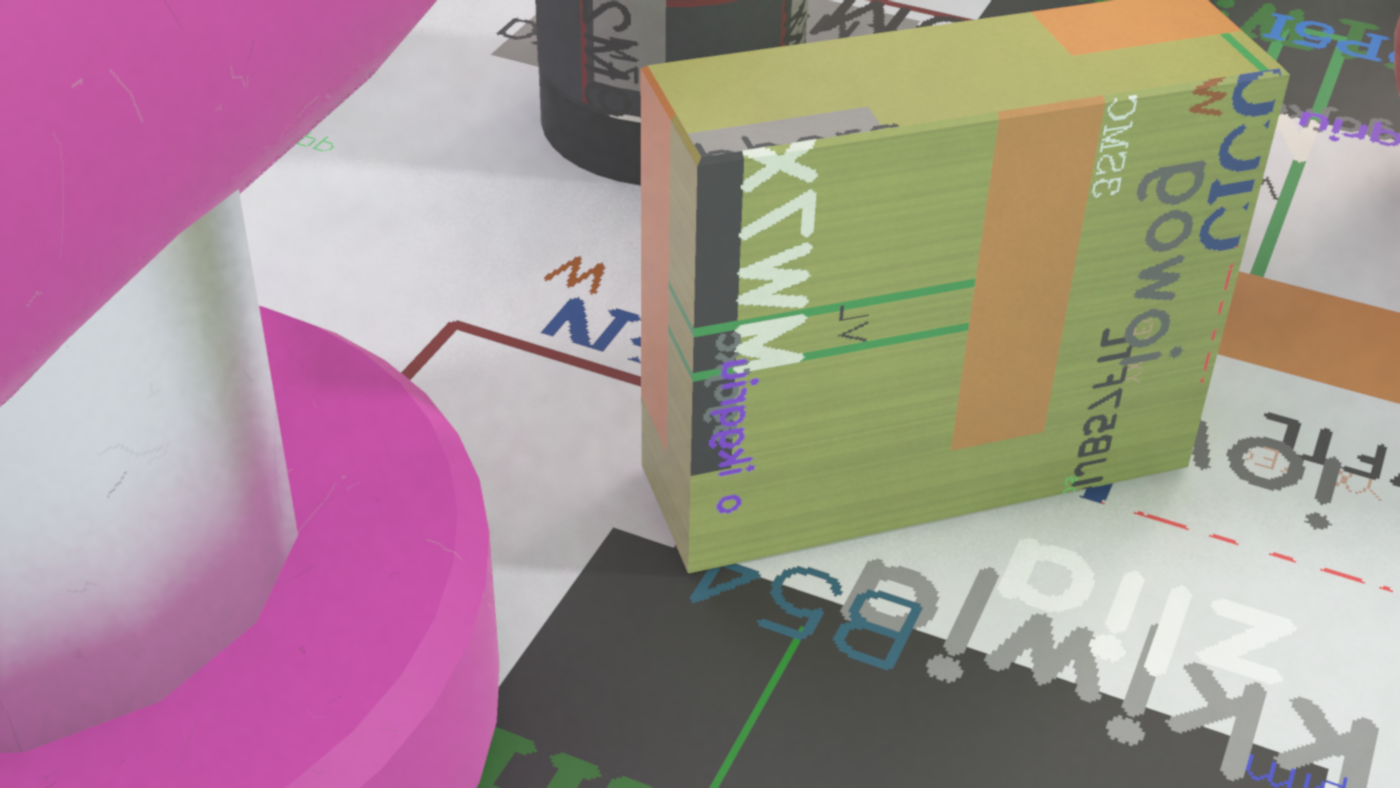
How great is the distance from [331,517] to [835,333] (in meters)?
0.075

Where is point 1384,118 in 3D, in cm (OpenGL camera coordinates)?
(14.9, 6.0, -39.3)

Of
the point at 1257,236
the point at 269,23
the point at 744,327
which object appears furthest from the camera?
the point at 1257,236

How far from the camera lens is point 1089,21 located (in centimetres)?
26.4

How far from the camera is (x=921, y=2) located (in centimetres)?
43.0

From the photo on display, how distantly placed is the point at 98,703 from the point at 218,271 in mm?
54

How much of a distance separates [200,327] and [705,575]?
0.108 m

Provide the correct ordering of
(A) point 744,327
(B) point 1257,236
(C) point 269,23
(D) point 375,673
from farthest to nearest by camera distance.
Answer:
(B) point 1257,236 → (A) point 744,327 → (D) point 375,673 → (C) point 269,23

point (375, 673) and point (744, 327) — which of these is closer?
point (375, 673)

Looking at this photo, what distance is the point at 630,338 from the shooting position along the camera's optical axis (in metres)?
0.328

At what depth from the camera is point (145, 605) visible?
0.206m

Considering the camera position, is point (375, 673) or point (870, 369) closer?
point (375, 673)

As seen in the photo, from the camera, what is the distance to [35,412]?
0.183 meters

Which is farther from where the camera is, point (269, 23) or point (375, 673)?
point (375, 673)

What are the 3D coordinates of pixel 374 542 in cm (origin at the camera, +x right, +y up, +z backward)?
(-4.3, -2.0, -23.6)

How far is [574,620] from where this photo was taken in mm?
274

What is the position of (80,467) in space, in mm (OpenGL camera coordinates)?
(-65, -8, -190)

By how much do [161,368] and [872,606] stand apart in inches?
4.90

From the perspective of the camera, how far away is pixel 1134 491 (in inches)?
11.76

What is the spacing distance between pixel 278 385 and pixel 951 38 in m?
0.109

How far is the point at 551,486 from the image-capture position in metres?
0.297

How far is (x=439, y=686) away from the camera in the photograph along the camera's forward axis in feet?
0.729

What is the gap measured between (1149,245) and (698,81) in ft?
0.238
